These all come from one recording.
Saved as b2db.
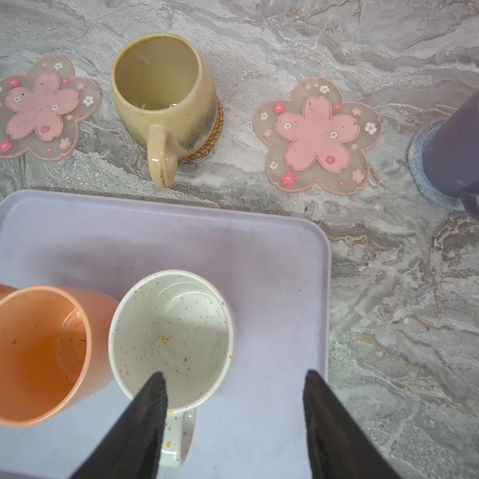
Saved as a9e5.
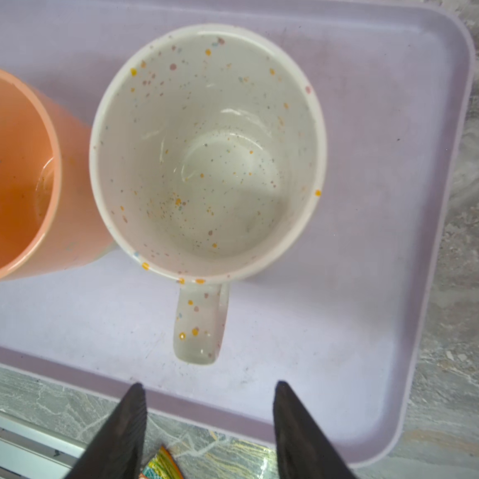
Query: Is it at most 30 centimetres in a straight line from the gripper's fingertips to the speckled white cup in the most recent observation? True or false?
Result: True.
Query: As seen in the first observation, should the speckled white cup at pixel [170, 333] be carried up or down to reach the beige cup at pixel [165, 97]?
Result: Up.
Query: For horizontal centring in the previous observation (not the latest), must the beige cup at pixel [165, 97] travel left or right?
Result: Right.
